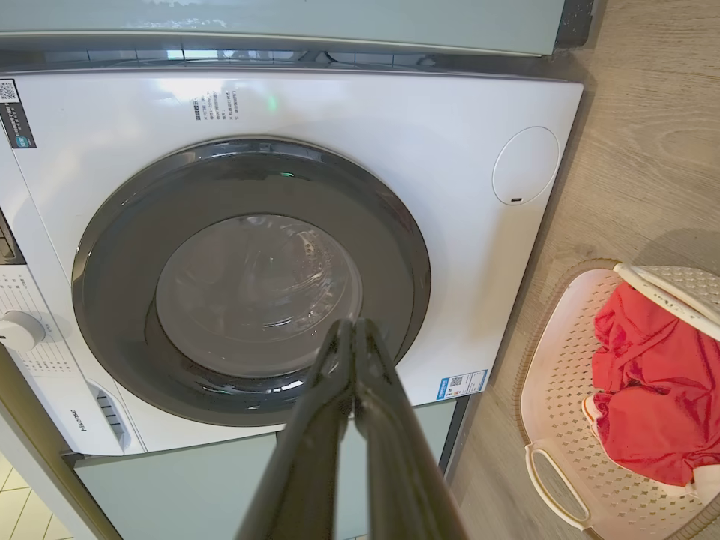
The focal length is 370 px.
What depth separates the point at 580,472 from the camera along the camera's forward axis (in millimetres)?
465

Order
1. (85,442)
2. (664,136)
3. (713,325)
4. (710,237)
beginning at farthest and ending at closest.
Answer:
1. (85,442)
2. (664,136)
3. (710,237)
4. (713,325)

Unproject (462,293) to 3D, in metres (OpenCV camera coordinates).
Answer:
(0.176, 0.041, 0.649)

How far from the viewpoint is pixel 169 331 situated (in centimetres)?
53.8

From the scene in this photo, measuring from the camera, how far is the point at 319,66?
44.0 centimetres

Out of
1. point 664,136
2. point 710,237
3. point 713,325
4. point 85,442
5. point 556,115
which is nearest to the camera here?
point 713,325

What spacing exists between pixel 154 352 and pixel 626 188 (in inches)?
27.50

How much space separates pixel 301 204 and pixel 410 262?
0.591 ft

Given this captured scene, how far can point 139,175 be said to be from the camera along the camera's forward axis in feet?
1.323

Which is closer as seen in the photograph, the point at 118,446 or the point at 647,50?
the point at 647,50

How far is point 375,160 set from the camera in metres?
0.490

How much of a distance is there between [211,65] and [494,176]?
40.2 cm

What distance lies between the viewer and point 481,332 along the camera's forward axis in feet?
2.353

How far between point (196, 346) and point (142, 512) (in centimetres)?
47.3

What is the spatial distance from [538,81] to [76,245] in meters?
0.643

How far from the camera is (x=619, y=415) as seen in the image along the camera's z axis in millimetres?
458

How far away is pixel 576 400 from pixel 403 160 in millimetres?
410

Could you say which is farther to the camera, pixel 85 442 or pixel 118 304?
pixel 85 442

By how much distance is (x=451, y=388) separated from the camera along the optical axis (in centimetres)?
78.6

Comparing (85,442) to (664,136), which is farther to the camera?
(85,442)

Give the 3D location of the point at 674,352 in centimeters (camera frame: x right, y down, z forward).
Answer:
(32.6, 8.6, 38.3)

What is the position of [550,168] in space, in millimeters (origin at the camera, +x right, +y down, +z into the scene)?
(291, -155, 570)

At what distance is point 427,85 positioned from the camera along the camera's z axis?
463 mm
